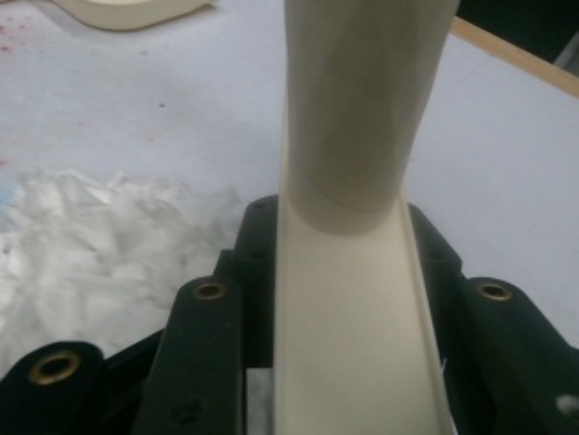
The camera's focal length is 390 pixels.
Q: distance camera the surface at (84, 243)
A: 6.4 inches.
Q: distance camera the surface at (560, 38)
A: 54.0 inches.
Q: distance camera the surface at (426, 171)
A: 9.2 inches.
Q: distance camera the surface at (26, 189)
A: 7.0 inches.
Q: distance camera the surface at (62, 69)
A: 9.2 inches.
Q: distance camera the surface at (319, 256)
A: 3.2 inches.
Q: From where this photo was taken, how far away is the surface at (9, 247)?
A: 6.2 inches.
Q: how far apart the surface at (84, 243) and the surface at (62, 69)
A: 5.1 inches.
